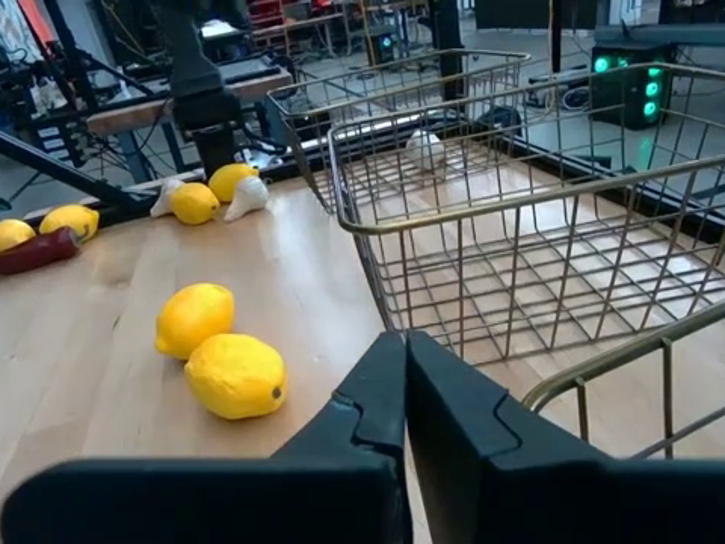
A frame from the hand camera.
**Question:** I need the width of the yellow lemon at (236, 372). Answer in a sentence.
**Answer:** The true width of the yellow lemon at (236, 372) is 6.1 centimeters.

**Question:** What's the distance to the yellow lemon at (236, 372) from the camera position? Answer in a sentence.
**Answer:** Relative to the camera, the yellow lemon at (236, 372) sits at a depth of 28.7 centimeters.

